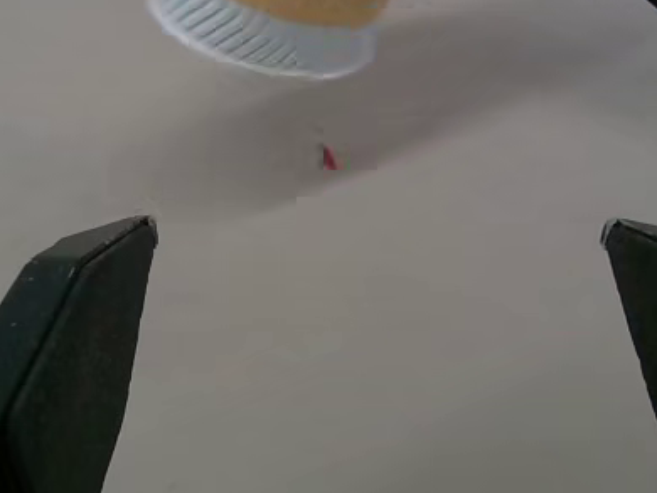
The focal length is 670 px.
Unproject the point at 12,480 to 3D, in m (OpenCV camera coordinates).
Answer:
(-0.028, 0.021, 0.061)

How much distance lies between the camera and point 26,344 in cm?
6.5

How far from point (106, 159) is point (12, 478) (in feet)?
0.711

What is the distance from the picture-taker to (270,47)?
21.6 cm

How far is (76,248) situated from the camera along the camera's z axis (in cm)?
8.1

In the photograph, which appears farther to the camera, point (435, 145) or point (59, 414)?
point (435, 145)

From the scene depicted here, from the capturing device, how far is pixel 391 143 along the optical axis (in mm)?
286

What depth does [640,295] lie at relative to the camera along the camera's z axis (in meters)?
0.090

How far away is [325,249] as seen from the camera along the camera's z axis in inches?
9.62

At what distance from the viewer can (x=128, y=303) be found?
9.1 centimetres

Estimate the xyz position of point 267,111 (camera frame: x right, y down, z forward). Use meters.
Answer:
(-0.027, -0.060, 0.290)

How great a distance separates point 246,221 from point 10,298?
0.177 metres

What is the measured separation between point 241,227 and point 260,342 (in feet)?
0.161

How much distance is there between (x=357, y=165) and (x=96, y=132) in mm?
109

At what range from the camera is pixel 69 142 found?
266mm

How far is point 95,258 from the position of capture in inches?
3.10

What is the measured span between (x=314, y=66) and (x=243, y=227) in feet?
0.212

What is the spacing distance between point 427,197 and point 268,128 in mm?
74

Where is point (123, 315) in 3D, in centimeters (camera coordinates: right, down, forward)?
(-2.7, 0.9, 8.9)

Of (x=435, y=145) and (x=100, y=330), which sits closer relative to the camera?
(x=100, y=330)
